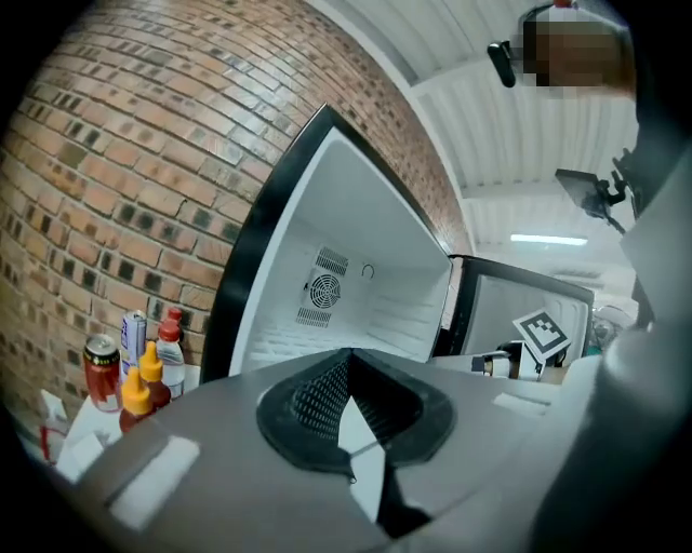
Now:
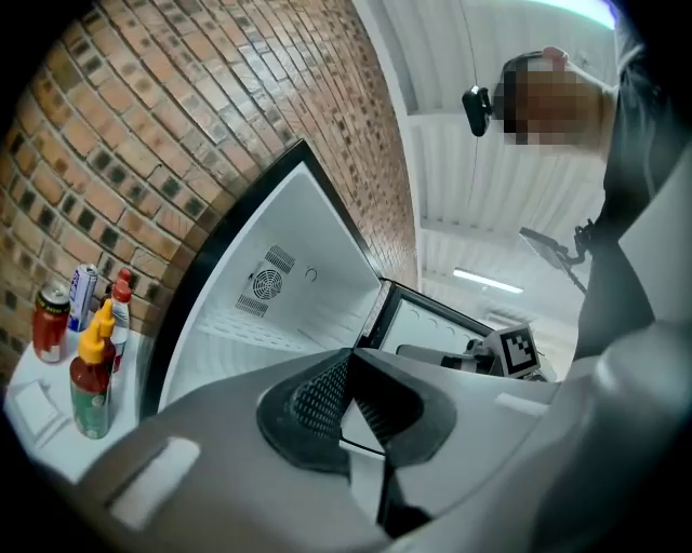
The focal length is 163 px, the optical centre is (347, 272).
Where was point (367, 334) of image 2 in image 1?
[447, 323]
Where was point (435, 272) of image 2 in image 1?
[489, 243]
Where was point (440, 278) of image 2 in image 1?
[497, 248]
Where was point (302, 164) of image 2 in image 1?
[333, 130]
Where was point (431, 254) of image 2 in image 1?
[481, 224]
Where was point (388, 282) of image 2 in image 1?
[459, 258]
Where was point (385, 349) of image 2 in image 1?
[473, 338]
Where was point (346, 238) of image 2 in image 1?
[406, 212]
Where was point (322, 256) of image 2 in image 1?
[378, 246]
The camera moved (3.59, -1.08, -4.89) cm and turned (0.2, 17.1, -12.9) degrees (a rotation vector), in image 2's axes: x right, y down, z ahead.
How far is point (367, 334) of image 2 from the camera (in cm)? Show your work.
Match in image 1: (447, 323)
Lens distortion: too large to triangulate
Estimated depth: about 40.9 cm
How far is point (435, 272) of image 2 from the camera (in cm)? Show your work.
Match in image 1: (489, 243)
Lens distortion: too large to triangulate
Estimated depth: about 363.2 cm
